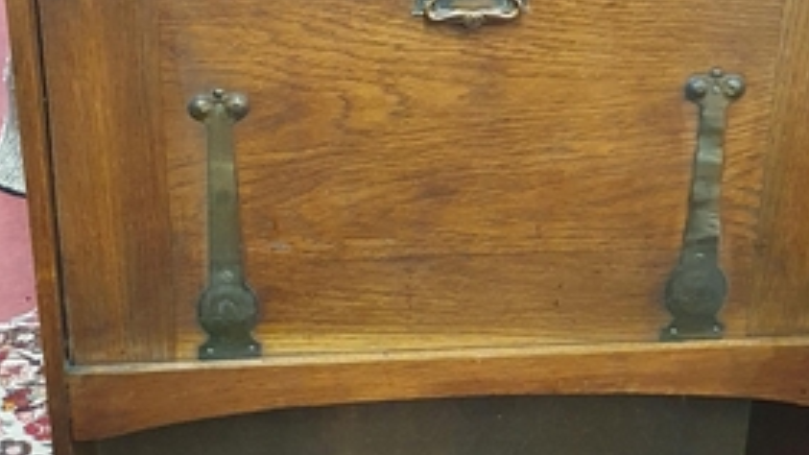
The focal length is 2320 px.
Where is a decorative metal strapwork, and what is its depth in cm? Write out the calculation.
Position in the image: (226, 237)
Edges: (217, 90), (228, 358)
Span in the image = sqrt((228 - 217)^2 + (358 - 90)^2) = 268 px
Physical span: about 23.1 cm
Depth = focal length * physical span / span in the image = 2320 * 23.1 / 268 = 200.0 cm
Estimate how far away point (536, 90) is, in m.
1.969
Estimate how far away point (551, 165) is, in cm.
199.9
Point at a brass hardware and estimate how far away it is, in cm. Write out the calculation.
Position in the image: (703, 217)
Edges: (692, 338), (715, 67)
Span in the image = sqrt((715 - 692)^2 + (338 - 67)^2) = 272 px
Physical span: about 24.0 cm
Depth = focal length * physical span / span in the image = 2320 * 24.0 / 272 = 204.7 cm
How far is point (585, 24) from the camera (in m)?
1.949
